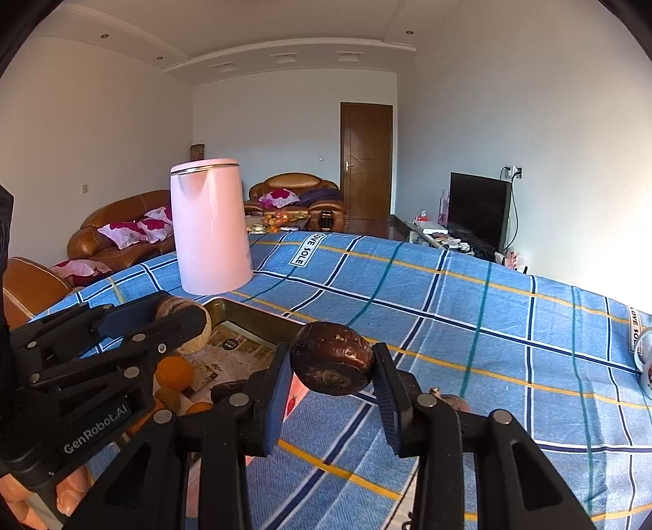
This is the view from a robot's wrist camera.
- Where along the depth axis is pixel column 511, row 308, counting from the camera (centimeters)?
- 29.1cm
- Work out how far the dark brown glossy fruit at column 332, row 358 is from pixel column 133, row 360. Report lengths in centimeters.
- 8.7cm
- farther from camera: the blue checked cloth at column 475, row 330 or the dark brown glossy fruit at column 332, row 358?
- the blue checked cloth
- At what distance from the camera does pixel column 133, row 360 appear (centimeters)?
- 8.3cm
